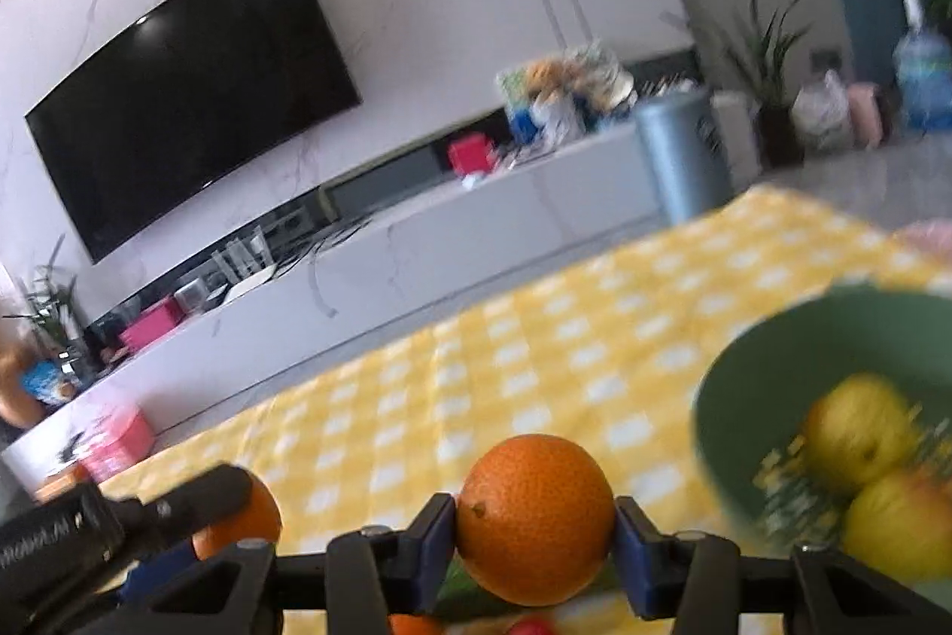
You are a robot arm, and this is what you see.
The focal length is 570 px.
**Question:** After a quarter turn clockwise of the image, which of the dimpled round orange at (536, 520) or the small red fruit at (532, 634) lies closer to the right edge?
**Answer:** the dimpled round orange

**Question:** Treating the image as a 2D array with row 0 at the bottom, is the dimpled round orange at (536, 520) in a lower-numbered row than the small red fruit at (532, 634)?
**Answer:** no

